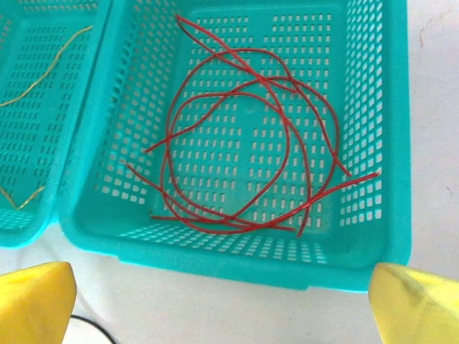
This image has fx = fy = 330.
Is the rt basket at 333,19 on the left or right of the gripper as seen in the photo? right
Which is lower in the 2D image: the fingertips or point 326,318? point 326,318
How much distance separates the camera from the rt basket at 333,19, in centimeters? 37.4
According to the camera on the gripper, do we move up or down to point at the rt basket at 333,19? up
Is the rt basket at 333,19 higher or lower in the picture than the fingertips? higher
